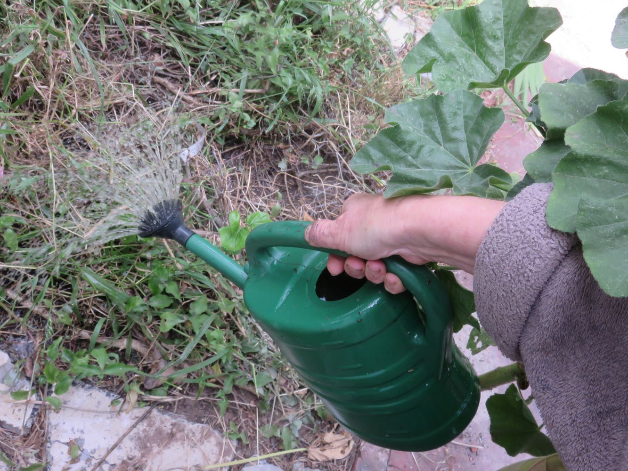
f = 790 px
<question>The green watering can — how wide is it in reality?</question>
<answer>17.7 cm</answer>
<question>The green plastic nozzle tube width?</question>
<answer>2.3 cm</answer>
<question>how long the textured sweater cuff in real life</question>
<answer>15.1 cm</answer>
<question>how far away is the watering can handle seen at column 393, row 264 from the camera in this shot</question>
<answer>81.8 cm</answer>
